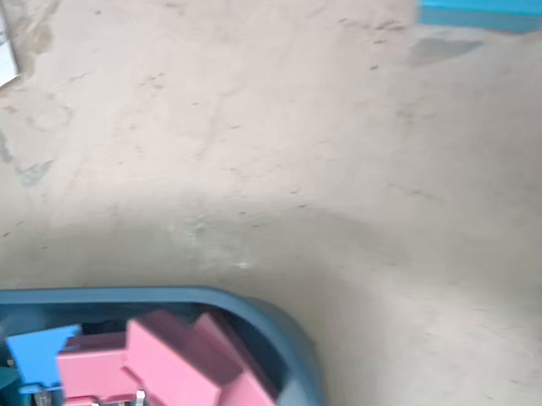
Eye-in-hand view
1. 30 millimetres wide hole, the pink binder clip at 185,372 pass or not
No
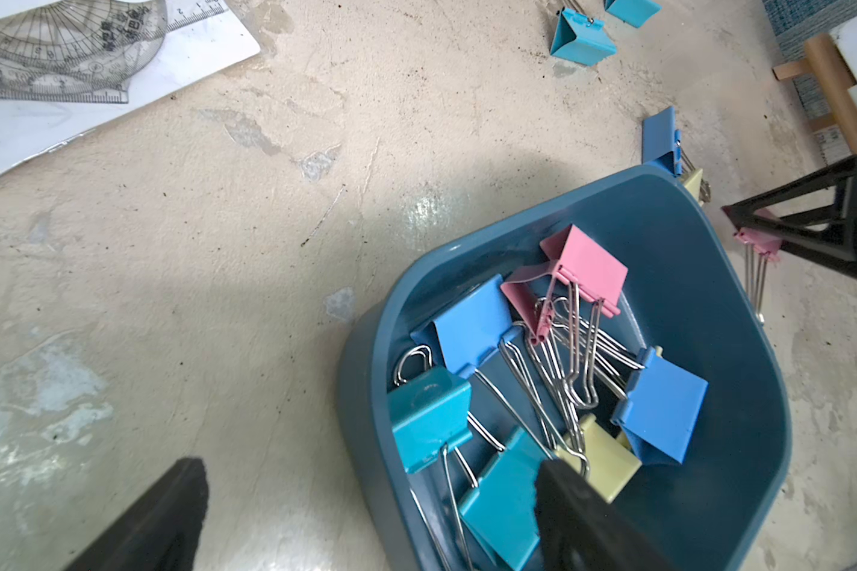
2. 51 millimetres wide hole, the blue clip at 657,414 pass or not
Yes
